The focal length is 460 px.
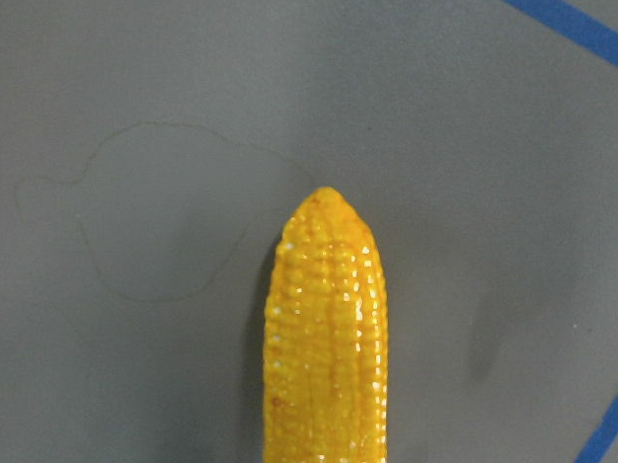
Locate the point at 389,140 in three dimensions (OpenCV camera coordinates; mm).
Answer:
(29, -33, 165)

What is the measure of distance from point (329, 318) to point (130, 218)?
3.29 inches

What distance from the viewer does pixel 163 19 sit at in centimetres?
15.8

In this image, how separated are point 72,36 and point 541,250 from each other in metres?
0.186

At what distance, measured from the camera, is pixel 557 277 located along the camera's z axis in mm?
174

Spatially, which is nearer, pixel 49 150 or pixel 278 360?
pixel 278 360

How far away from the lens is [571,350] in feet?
0.587

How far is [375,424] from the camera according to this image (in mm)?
143

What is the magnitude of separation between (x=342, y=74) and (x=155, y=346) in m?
0.123

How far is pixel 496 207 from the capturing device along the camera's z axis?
0.557 feet

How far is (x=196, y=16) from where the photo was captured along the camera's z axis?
6.22 inches

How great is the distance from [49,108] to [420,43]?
0.435 feet

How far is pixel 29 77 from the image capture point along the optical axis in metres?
0.160

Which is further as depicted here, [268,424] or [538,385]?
[538,385]

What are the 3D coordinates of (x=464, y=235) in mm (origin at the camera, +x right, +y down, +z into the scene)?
(58, 1, 171)

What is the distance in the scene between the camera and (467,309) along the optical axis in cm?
17.5

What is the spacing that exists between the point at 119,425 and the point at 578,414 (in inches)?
7.18

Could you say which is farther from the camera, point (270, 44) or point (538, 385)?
point (538, 385)

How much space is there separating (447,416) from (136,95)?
169mm

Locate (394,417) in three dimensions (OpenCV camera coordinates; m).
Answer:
(0.034, 0.074, 0.181)

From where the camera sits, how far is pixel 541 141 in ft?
0.546
